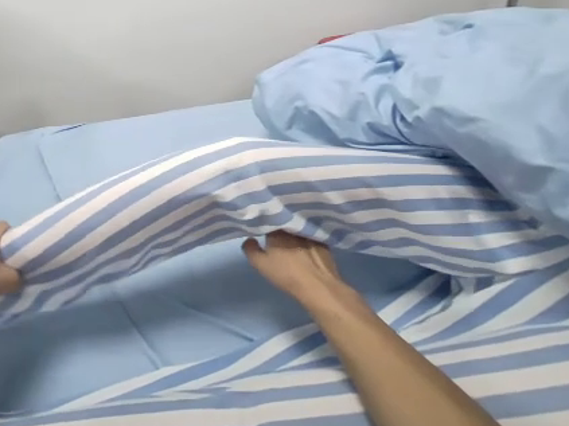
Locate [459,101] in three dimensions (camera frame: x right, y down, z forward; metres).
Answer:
(0.167, -0.148, 0.456)

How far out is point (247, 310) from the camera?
0.59 metres

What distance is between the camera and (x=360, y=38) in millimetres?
655

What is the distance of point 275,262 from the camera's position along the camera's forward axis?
1.520 ft

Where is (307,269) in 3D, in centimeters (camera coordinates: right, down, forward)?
(1.4, 6.3, 46.0)

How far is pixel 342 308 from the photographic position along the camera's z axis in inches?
16.97

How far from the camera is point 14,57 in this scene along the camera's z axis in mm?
1275

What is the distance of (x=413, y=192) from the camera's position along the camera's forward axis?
49.1 cm

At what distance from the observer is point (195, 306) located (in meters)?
0.59

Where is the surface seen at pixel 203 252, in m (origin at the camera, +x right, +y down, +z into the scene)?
(-0.119, 0.073, 0.648)

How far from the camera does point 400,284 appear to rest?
61.9cm

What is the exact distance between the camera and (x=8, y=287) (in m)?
0.40
